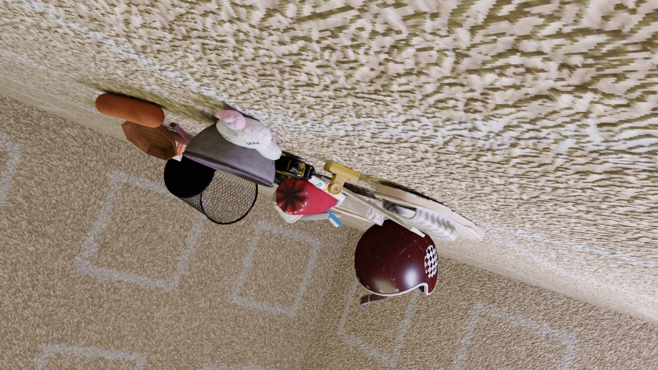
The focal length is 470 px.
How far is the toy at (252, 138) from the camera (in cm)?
61.2
